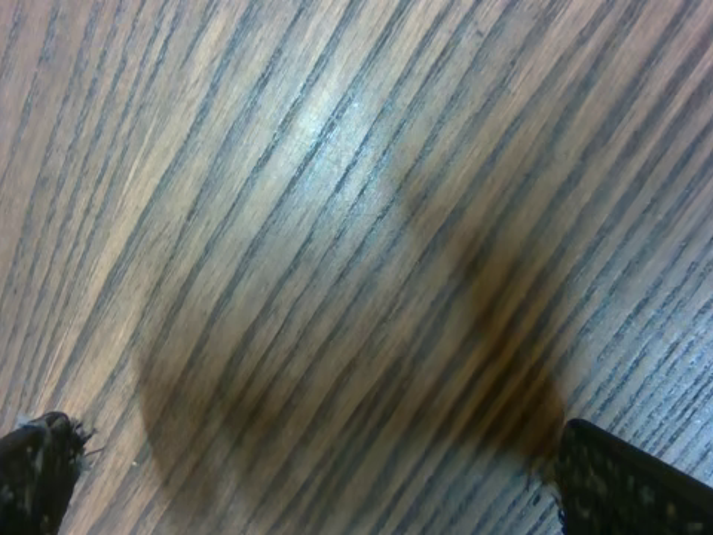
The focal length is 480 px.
Find the distance between point (158,144) and the camera. (Unit: centimeters) Number only. -> 10.6
Give me the direct distance from point (158,144) to point (473,286). (Unit: centimeters) Number only. -> 7.6
what is distance of point (651,489) to the camera
(Unit: centimeters) Number only. -> 7.1
Find the real distance, not the image one, between point (446,158) and point (461,122). (Unit: centimeters) Number only. -> 0.7
depth of point (473,286)
(Unit: centimeters) Number only. -> 10.1
Point (409,213) closer than 4 centimeters to the lens? True or false? -> False.
How far does the camera sit from point (461,122)? (Unit: centimeters) Number only. -> 9.7
